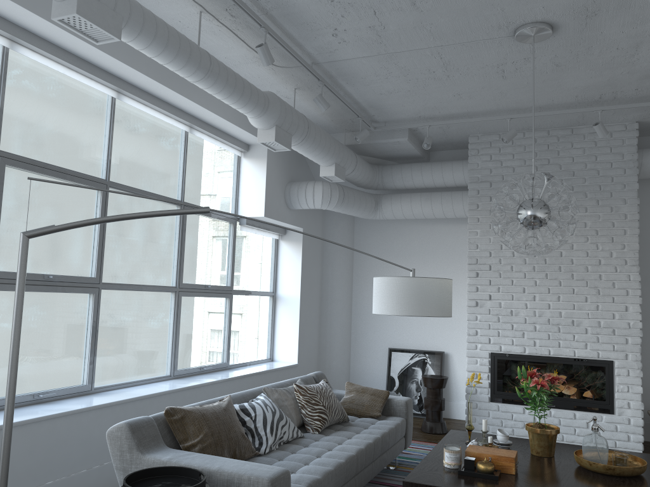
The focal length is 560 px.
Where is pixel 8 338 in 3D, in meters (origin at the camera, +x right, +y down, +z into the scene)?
(-9.84, 2.97, 17.50)

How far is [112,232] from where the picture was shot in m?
21.1

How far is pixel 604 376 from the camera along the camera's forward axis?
18.1 ft

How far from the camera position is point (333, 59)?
445 cm

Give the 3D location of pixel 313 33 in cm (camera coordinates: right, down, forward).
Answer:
(-8, -150, 403)

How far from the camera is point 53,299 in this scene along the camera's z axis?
62.8ft

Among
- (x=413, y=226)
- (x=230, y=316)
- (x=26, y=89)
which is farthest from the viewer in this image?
(x=26, y=89)

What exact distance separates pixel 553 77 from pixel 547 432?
2835 millimetres

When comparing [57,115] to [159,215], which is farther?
[57,115]

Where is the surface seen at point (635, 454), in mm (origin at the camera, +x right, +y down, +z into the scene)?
(2020, 1375, 3667)

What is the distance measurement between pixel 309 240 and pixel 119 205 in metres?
15.8

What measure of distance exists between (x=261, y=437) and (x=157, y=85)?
2.72 metres

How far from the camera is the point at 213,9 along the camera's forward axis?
374 cm

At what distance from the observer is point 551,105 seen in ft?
17.3

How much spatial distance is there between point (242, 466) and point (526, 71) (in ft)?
12.1

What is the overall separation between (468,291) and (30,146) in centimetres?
1691

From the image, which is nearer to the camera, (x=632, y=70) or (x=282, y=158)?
(x=632, y=70)

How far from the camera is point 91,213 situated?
68.0 feet

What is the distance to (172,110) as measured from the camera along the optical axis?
479cm

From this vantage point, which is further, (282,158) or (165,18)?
(282,158)

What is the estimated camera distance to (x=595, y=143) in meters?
5.76

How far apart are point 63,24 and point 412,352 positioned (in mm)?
5237

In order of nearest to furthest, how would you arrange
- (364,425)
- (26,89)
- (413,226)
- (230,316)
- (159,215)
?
1. (159,215)
2. (364,425)
3. (230,316)
4. (413,226)
5. (26,89)
